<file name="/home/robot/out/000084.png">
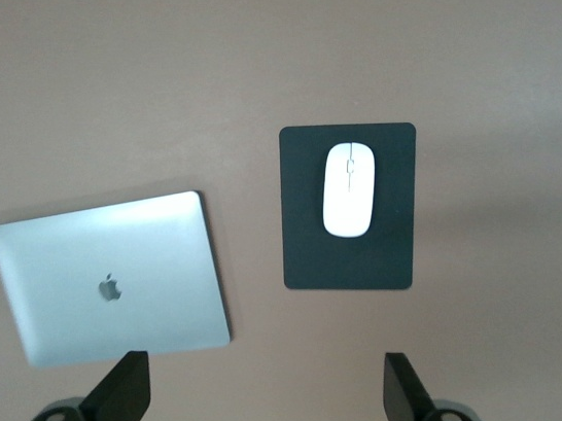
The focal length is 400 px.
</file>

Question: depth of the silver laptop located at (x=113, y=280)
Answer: 53.8 cm.

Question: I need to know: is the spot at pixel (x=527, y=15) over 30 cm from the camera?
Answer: Yes.

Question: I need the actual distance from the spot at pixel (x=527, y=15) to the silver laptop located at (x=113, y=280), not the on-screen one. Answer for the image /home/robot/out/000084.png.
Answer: 59.8 cm.

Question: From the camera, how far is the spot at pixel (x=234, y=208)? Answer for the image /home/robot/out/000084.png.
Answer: 51.3 cm.

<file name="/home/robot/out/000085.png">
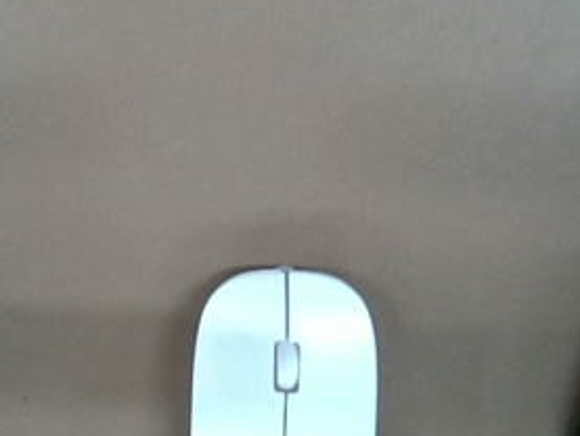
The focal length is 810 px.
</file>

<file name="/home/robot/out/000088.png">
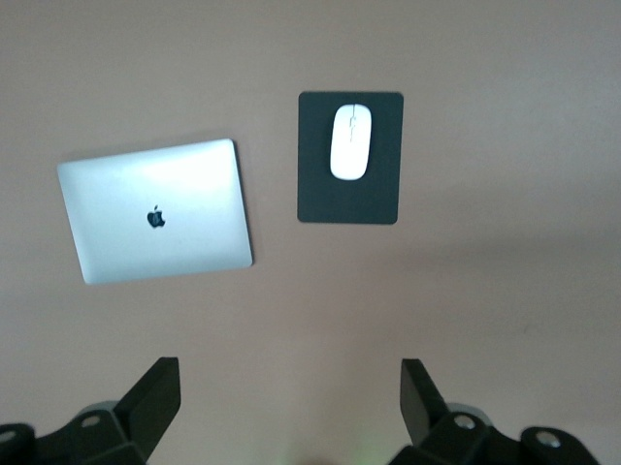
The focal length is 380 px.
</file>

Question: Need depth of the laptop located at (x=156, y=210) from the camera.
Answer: 62.6 cm.

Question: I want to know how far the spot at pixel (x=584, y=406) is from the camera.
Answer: 66.1 cm.

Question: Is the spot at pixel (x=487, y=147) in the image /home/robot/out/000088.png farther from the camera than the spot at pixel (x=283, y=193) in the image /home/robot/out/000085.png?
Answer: Yes.

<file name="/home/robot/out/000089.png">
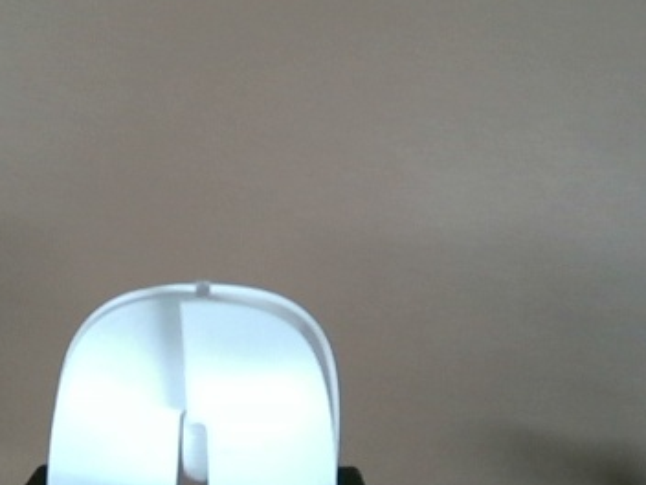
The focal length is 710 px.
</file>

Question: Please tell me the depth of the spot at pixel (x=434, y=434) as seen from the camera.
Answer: 40.3 cm.

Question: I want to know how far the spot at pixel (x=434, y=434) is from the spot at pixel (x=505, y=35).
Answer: 21.8 cm.

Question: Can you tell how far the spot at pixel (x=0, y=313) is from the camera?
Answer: 35.1 cm.

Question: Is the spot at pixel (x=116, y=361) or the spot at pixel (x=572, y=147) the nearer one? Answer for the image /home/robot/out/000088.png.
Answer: The spot at pixel (x=572, y=147).

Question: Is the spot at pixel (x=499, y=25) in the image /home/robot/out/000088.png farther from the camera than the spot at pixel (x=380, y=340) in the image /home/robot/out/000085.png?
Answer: Yes.

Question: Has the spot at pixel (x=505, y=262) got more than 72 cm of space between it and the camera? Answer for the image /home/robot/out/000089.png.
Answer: No.

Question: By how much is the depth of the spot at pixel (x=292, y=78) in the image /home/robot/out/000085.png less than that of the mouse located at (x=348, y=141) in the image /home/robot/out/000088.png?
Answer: 33.2 cm.

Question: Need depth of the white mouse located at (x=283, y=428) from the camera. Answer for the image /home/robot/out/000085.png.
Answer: 25.0 cm.

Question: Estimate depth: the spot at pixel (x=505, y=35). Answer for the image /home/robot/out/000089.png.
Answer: 38.8 cm.

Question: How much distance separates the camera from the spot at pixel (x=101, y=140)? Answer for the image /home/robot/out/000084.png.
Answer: 51.9 cm.

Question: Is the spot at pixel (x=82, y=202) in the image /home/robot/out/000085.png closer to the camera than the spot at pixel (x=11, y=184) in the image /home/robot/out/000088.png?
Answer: Yes.

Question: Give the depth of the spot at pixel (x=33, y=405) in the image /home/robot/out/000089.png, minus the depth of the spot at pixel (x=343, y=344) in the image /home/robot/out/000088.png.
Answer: -30.2 cm.

